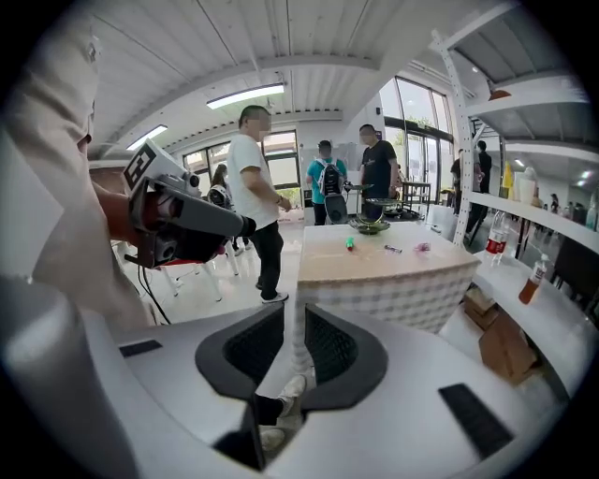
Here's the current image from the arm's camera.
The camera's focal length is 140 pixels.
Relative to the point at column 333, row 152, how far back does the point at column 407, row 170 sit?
Roughly 0.56 m.

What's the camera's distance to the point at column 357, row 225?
Looks like 0.83 m.

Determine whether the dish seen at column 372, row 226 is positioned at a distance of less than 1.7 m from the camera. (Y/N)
Y

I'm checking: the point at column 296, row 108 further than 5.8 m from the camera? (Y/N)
N

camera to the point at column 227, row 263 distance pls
The point at column 227, row 263 sits about 2.18 m away.

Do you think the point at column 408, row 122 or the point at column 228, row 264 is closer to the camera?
That would be the point at column 228, row 264.

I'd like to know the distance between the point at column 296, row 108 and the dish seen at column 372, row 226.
Estimated: 3.51 m.

